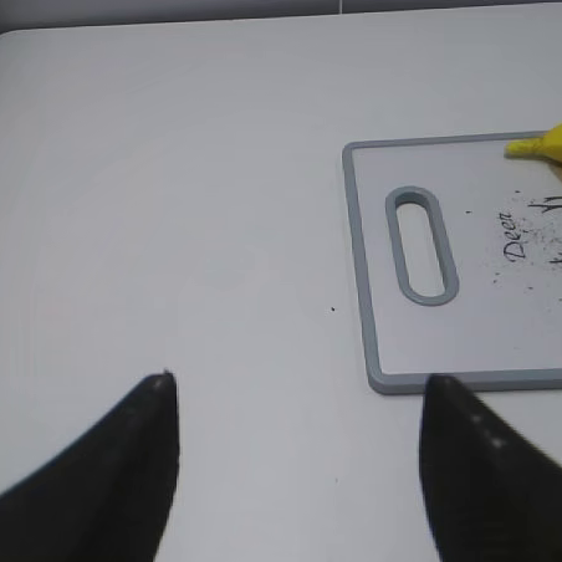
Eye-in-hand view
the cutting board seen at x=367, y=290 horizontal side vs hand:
Right
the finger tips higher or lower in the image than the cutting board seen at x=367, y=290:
Lower
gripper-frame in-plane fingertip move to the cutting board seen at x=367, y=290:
50 mm to the right, 90 mm down
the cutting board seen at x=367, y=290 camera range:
409 mm
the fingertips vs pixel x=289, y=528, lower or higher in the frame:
Higher
